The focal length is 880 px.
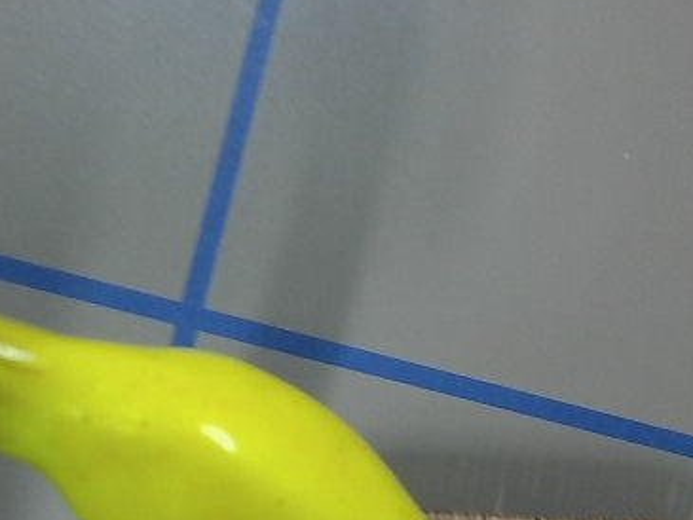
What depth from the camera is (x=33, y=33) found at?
1.201 feet

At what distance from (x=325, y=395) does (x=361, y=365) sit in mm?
21

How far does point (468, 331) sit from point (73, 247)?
17.6 cm

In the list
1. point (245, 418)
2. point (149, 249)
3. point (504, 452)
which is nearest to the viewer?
point (245, 418)

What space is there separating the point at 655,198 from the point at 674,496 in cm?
13.8

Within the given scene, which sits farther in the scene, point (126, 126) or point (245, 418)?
point (126, 126)

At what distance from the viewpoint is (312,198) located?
385 mm

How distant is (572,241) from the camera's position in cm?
40.9

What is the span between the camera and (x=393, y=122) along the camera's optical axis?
15.57 inches

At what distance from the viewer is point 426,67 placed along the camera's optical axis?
1.314 feet

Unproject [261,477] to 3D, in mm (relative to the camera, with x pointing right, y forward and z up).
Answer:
(-11, 113, -28)

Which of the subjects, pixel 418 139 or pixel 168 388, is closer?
pixel 168 388

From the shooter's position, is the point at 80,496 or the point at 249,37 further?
the point at 249,37

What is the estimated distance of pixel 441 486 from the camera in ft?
1.268

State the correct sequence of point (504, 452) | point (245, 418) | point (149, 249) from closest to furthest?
1. point (245, 418)
2. point (149, 249)
3. point (504, 452)

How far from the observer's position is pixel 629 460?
15.97 inches

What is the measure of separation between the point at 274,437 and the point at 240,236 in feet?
0.874

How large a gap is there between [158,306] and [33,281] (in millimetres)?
53

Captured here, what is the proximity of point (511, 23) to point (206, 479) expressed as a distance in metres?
0.342

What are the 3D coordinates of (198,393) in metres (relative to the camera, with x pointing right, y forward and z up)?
(-0.020, 0.115, -0.018)

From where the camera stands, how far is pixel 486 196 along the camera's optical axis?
15.82 inches

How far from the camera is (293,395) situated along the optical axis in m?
0.123

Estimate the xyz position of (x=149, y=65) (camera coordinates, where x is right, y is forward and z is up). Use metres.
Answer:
(-0.085, 0.375, 0.083)
